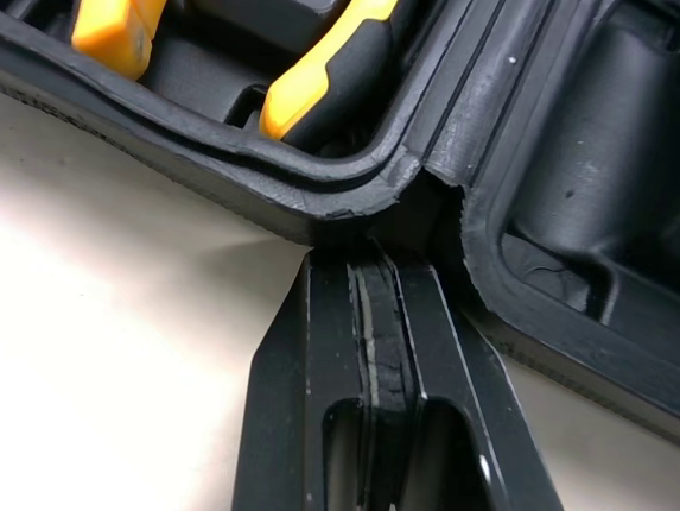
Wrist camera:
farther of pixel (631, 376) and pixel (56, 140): pixel (56, 140)
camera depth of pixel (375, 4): 86 mm
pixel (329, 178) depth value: 67 mm
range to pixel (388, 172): 70 mm
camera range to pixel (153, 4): 91 mm
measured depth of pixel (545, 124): 77 mm
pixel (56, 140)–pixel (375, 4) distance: 75 mm
